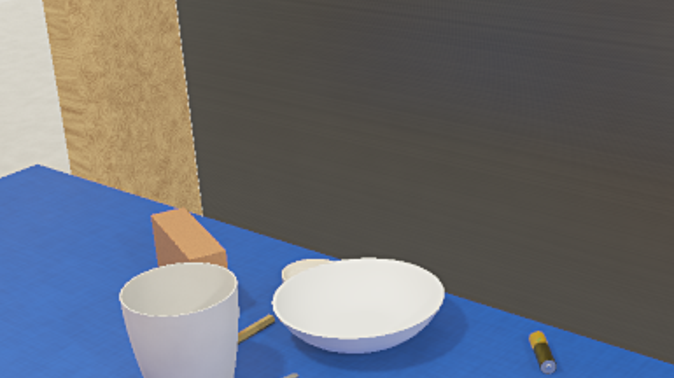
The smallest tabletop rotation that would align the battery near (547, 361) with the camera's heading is 0°.
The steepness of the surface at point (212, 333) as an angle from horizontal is 85°.
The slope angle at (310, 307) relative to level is 38°.
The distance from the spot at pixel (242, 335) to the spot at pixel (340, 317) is 9.5 cm.
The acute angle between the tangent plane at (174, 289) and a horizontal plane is 85°.
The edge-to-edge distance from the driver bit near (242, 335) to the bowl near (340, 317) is 2.2 cm.
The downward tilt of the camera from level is 22°.
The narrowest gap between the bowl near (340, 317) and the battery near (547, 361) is 8.2 cm.
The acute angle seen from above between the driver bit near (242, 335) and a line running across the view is 50°.
